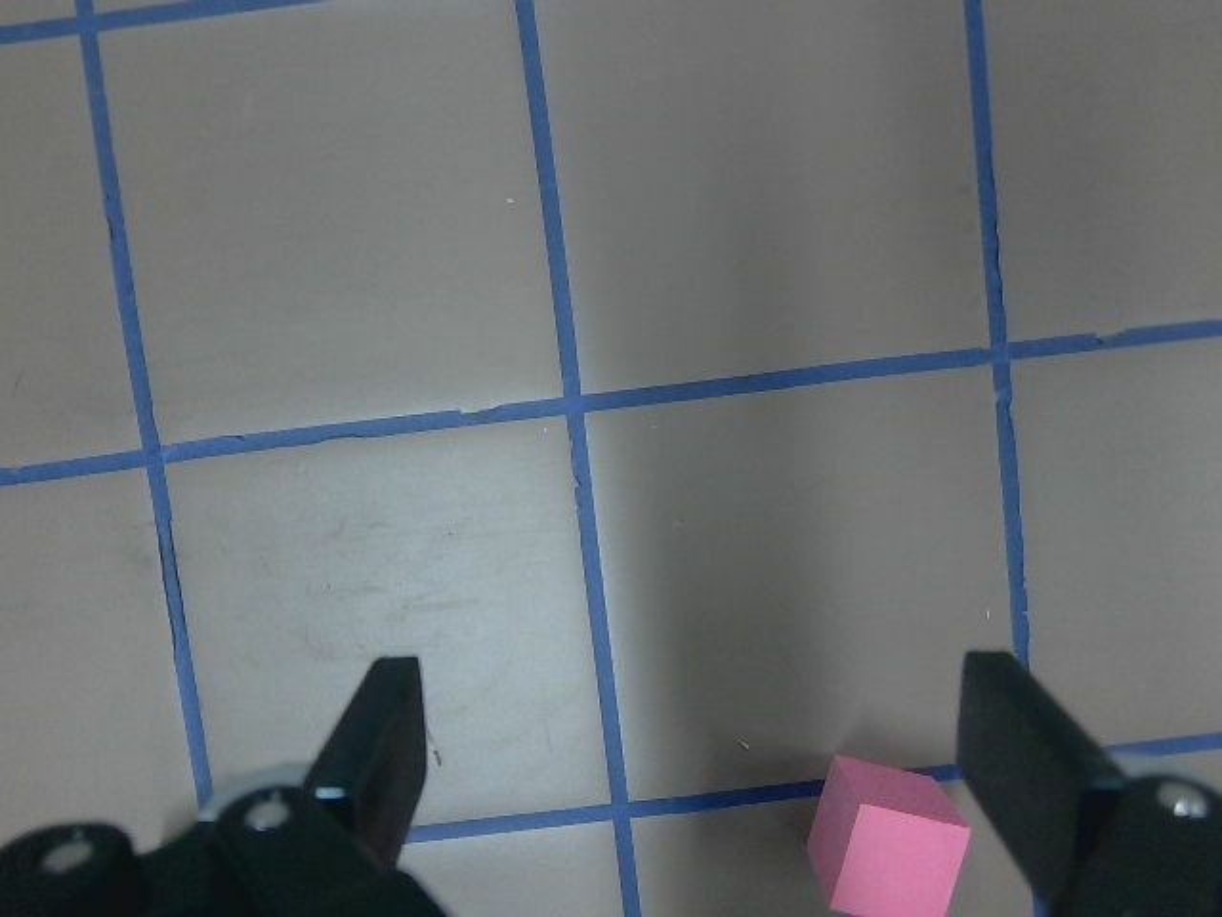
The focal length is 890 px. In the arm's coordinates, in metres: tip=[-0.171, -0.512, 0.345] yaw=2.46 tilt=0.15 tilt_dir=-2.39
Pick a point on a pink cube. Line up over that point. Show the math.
Pink cube: at (888, 835)
Where the gripper would land: (649, 488)
Offset right in the picture ~ 0.119 m
Offset up in the picture ~ -0.172 m
Picture right, in the arm's axes = (cos(yaw), sin(yaw)) = (cos(2.46), sin(2.46)) = (-0.777, 0.630)
Picture up, in the arm's axes = (-sin(yaw), cos(yaw)) = (-0.630, -0.777)
Move = offset right * picture right + offset up * picture up = 0.119 * (-0.777, 0.630) + (-0.172) * (-0.630, -0.777) = (0.016, 0.209) m
Target = tip + move = (-0.171, -0.512) + (0.016, 0.209) = (-0.155, -0.303) m
Distance to move = sqrt(0.016**2 + 0.209**2) = 0.210 m
Already lined up (within 0.02 m)? 0.210 >= 0.02, so no
